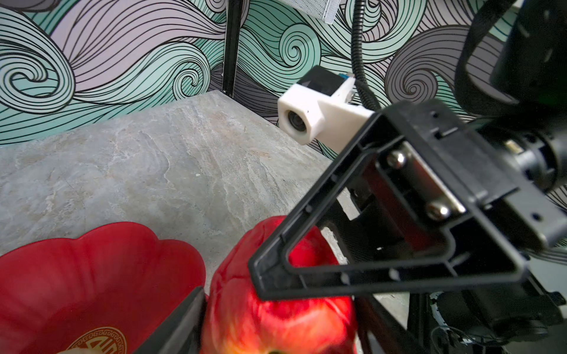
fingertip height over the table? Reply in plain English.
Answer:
The tips are 21 cm up.
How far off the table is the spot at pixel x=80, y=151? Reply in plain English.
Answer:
It's 0 cm up.
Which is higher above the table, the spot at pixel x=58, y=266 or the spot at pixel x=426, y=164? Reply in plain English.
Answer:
It's the spot at pixel x=426, y=164.
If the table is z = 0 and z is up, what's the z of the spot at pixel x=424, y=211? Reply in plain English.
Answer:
Its height is 27 cm.
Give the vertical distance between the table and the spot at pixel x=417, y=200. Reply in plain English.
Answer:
Its height is 27 cm.
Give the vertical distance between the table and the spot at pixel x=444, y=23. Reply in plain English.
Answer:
Its height is 34 cm.
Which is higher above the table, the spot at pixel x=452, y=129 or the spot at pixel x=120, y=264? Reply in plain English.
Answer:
It's the spot at pixel x=452, y=129.
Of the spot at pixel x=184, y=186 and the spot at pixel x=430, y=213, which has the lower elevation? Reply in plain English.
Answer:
The spot at pixel x=184, y=186 is lower.
